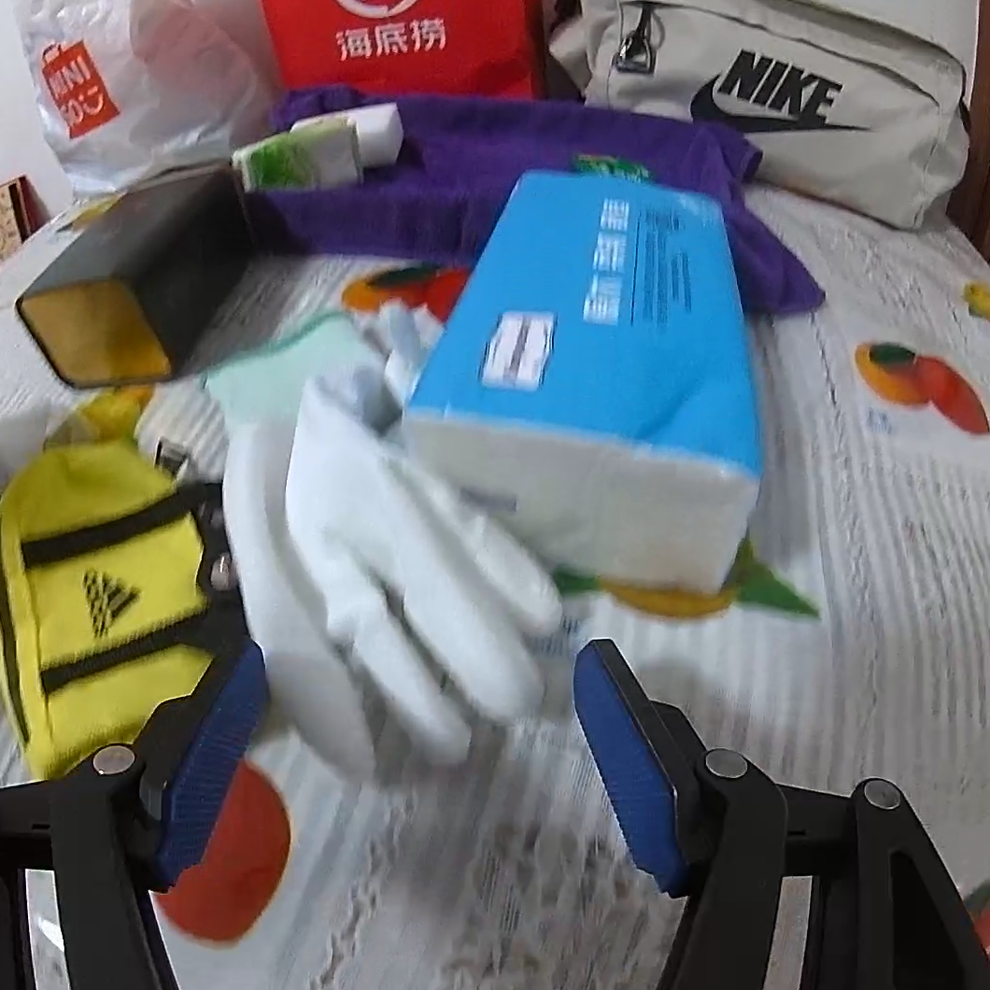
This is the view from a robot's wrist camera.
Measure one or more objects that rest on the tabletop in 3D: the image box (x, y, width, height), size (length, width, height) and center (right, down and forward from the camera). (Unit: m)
- blue tissue box: [403, 172, 358, 420], [0.140, 0.085, 0.060], [0.038, -0.048, 0.182] m

